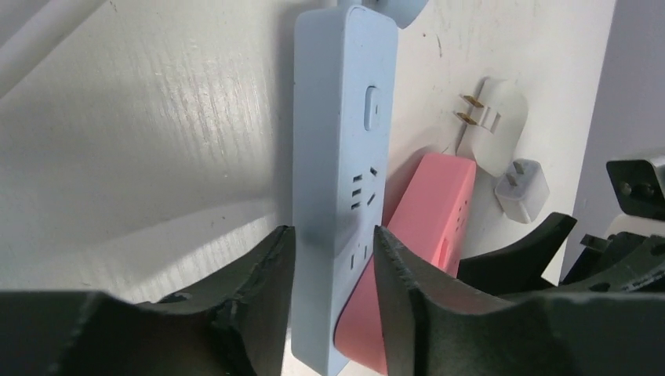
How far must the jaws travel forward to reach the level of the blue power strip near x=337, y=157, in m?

0.017

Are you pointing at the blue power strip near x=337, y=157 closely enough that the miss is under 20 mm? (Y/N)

N.

